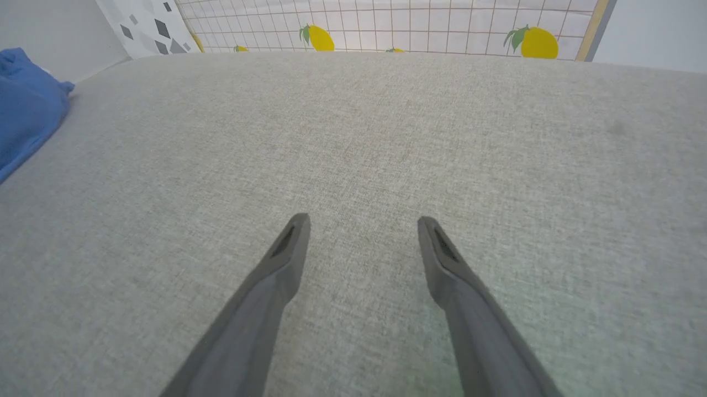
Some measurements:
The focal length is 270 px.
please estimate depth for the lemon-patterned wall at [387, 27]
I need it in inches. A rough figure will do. 29 inches, roughly.
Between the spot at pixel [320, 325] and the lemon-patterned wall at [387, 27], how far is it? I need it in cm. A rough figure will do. Best guess: 82 centimetres.
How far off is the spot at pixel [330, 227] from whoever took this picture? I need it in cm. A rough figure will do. 13 centimetres from the camera.
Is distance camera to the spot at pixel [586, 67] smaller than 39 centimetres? yes
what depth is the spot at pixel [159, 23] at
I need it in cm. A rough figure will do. Looks like 105 centimetres.
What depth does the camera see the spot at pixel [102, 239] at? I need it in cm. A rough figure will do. Its depth is about 14 centimetres.
